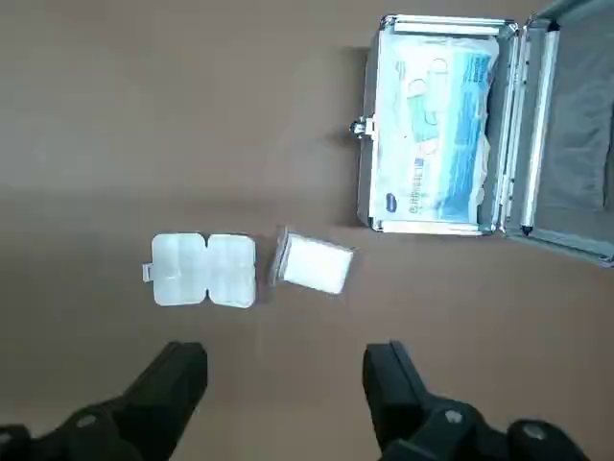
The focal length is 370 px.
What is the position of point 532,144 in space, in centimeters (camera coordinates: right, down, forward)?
(25.7, -10.4, 42.4)

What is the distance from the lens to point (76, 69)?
53.2 centimetres

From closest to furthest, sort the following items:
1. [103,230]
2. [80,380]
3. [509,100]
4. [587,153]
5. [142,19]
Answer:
[587,153] < [509,100] < [142,19] < [103,230] < [80,380]

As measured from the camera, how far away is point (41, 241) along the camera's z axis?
0.571 meters

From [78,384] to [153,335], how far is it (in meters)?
0.157

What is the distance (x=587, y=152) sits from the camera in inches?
14.02

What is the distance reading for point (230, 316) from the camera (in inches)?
23.33

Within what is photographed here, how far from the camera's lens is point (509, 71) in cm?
42.7

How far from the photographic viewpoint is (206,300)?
588 mm

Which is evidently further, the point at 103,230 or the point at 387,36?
the point at 103,230

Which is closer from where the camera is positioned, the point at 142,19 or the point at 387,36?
the point at 387,36

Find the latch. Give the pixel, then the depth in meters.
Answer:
(361, 128), 0.453 meters

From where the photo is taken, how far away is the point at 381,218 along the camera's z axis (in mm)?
462

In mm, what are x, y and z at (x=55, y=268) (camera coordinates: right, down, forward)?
(-400, 53, 577)

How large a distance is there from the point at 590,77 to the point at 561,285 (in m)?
0.354

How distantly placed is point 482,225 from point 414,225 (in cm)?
8.5

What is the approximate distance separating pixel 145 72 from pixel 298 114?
23.0cm

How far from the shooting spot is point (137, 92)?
1.764 feet
